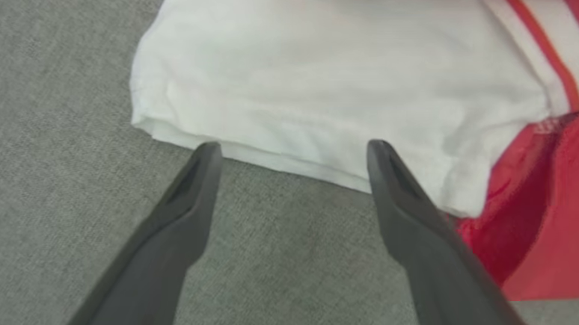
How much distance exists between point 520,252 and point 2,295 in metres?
0.193

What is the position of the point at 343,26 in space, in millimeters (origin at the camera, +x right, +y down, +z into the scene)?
(19, -47, 122)

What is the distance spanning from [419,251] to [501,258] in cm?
7.6

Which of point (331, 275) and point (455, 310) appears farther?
point (331, 275)

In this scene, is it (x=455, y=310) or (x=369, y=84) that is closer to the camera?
(x=455, y=310)

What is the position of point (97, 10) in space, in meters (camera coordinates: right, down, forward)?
(-0.068, -0.054, 0.122)

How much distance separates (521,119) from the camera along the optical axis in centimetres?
12.4

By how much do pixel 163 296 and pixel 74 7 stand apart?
108 mm

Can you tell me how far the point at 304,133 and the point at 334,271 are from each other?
0.169 feet

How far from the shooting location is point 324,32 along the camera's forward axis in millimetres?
122

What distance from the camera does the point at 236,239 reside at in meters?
0.133

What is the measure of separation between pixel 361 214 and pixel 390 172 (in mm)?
42

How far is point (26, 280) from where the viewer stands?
0.448 feet

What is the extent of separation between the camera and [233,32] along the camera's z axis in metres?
0.121

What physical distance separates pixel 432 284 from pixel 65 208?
0.409 feet

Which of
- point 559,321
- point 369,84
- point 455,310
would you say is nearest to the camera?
point 455,310

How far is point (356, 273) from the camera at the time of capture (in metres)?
0.136

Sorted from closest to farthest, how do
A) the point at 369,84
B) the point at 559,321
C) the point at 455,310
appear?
the point at 455,310, the point at 369,84, the point at 559,321

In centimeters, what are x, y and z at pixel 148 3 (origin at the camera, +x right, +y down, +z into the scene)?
(-4.9, -5.6, 12.1)

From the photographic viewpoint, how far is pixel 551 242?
134 millimetres

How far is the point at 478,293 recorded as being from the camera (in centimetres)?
6.6

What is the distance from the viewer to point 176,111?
0.124 m
